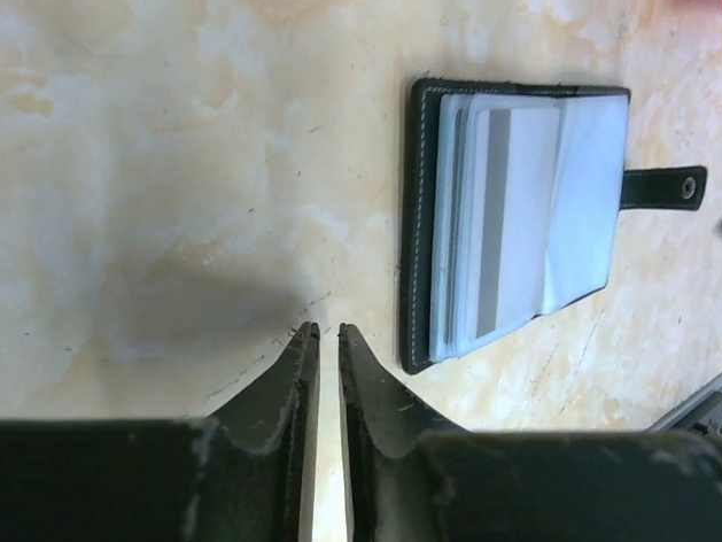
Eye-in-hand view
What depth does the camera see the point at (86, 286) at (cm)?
11.0 cm
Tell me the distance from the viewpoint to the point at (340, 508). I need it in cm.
18.4 cm
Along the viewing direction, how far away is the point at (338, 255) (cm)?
15.8 cm
